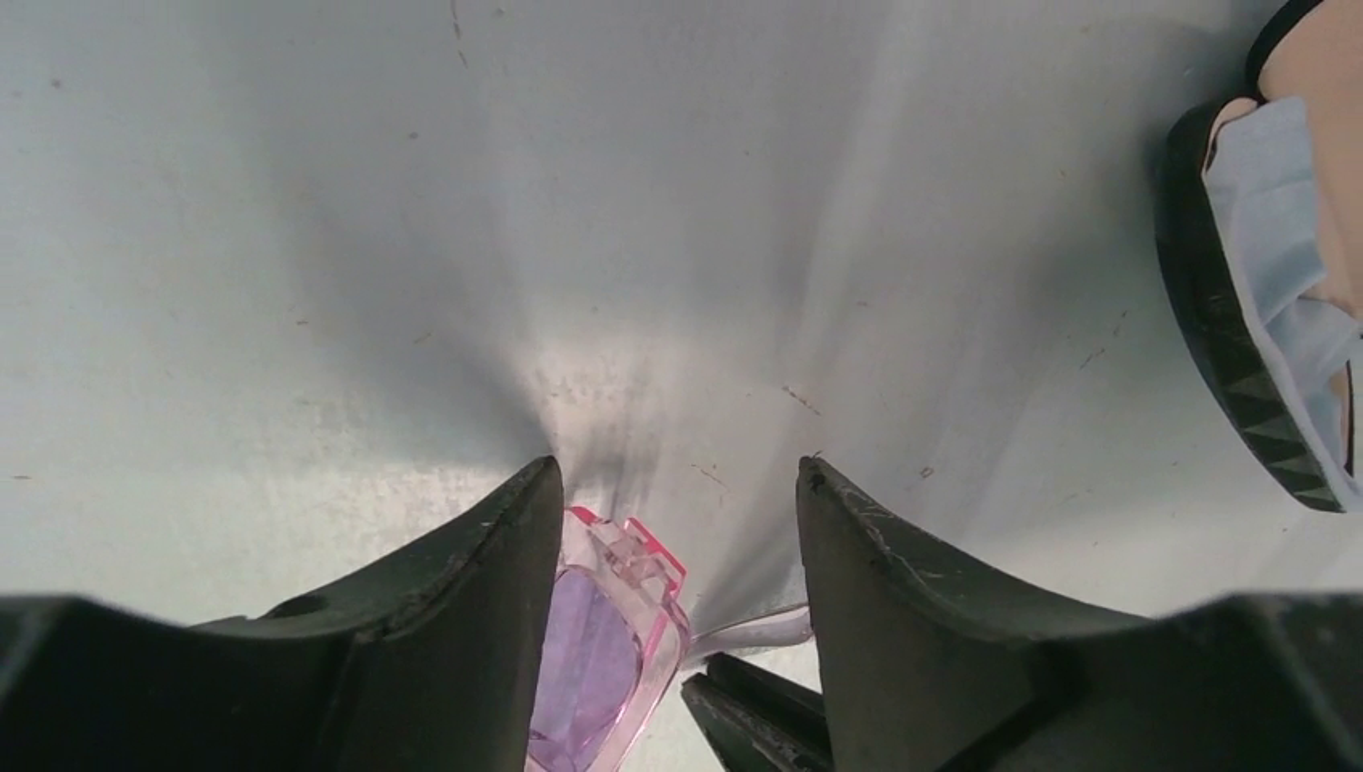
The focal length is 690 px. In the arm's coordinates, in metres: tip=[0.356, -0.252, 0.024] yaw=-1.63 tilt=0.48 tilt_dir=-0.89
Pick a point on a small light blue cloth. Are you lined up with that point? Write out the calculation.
Small light blue cloth: pixel (1260, 176)
Going straight down, the gripper lands at: (659, 440)
Gap right in the image ≈ 0.157 m
Gap up in the image ≈ 0.047 m
Image right, in the arm's axes = (cos(yaw), sin(yaw)) = (cos(-1.63), sin(-1.63)) = (-0.059, -0.998)
Image up, in the arm's axes = (-sin(yaw), cos(yaw)) = (0.998, -0.059)
Move = gap right × image right + gap up × image up = 0.157 × (-0.059, -0.998) + 0.047 × (0.998, -0.059) = (0.038, -0.159) m
Target = tip + move = (0.356, -0.252) + (0.038, -0.159) = (0.394, -0.411) m
Length of the move = √(0.038² + (-0.159)²) = 0.163 m
Lined up (within 0.02 m)? 0.163 ≥ 0.02, so no
